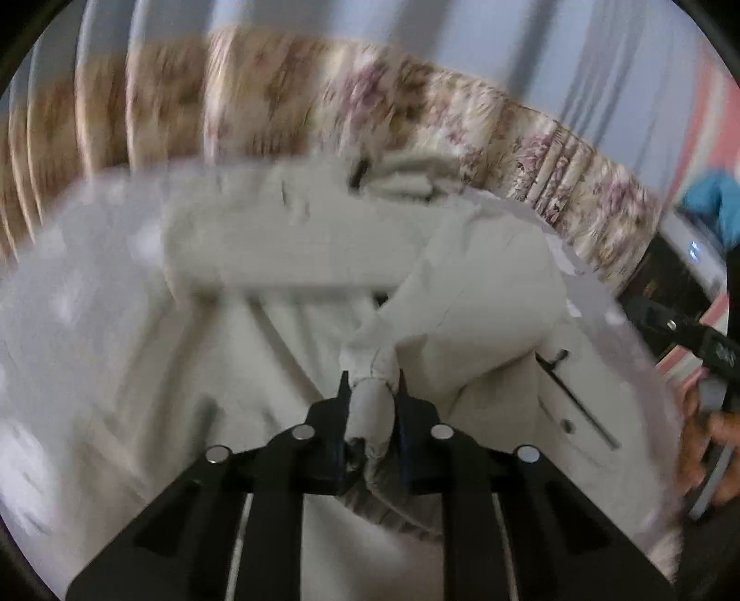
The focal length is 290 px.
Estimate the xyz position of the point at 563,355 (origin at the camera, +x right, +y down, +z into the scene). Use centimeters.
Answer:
(21.1, 5.7, 25.6)

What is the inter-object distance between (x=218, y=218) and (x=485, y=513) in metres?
0.320

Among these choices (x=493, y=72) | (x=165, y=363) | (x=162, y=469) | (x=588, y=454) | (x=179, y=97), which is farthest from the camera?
(x=493, y=72)

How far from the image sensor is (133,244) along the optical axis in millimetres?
233

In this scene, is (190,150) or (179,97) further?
(190,150)

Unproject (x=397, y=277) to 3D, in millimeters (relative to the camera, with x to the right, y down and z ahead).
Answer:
(23, -22, 245)

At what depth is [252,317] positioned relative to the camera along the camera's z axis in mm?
203

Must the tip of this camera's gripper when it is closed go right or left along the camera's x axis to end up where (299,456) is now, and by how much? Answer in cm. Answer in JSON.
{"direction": "left", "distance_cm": 1.9}

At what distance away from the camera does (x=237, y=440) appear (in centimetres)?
13.9

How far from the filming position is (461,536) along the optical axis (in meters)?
0.040

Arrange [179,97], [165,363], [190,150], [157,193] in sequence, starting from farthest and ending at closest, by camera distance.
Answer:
[190,150] > [179,97] > [157,193] > [165,363]

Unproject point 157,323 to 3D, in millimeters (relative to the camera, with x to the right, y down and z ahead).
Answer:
(-153, 15, 163)

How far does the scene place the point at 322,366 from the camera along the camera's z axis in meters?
0.190

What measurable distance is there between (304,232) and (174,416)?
0.193 m

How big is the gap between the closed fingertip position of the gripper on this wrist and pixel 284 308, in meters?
0.115

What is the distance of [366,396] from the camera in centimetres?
9.4

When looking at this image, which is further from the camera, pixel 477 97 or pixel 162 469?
pixel 477 97

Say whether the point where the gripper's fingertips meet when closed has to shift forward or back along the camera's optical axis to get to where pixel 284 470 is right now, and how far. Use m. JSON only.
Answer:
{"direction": "back", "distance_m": 0.071}

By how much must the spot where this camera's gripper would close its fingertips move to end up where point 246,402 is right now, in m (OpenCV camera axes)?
(-0.076, 0.027, 0.027)

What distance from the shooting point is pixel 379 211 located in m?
0.311

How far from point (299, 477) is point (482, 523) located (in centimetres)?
4.6

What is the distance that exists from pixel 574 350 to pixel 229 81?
0.628 metres

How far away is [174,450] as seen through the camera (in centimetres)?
12.1

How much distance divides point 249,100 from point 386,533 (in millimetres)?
575

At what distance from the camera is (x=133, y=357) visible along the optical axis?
0.142 metres

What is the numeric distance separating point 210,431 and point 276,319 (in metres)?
0.098

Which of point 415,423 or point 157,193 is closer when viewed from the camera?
point 415,423
